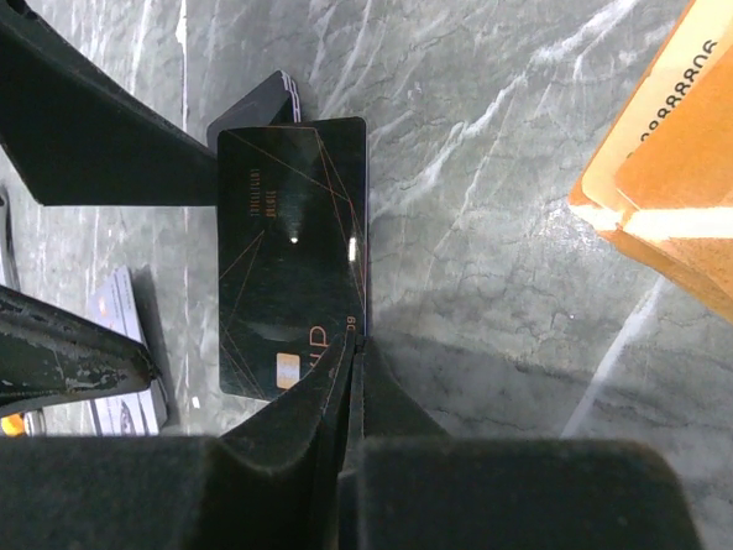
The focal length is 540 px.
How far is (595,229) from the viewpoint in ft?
0.328

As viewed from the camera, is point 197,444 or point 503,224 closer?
point 197,444

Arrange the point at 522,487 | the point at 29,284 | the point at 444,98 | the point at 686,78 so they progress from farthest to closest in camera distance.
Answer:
the point at 29,284 → the point at 444,98 → the point at 686,78 → the point at 522,487

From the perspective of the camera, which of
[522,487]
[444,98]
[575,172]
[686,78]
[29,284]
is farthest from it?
[29,284]

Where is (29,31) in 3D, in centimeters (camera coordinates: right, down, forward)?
(-9.8, -7.1, 15.7)

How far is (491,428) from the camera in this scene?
125mm

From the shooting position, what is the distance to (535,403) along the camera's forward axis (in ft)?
0.380

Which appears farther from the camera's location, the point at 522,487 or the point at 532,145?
the point at 532,145

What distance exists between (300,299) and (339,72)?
2.64 inches

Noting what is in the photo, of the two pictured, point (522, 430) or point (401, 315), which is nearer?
point (522, 430)

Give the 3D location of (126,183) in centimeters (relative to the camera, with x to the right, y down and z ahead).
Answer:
(-8.1, -3.1, 18.3)

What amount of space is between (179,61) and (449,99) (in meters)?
0.151

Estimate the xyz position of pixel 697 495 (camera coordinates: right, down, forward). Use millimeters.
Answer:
(59, 39, 93)

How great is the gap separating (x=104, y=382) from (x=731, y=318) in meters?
0.125

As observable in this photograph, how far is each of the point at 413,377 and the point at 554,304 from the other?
0.046 metres

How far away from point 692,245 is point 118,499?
0.286 ft

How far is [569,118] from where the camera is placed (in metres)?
0.106

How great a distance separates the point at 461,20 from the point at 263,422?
3.86 inches

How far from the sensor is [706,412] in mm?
91

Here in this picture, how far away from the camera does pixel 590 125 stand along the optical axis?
0.103 meters

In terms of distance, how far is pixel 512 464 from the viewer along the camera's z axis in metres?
0.032

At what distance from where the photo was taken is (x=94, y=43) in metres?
0.307

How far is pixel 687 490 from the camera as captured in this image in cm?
9.4
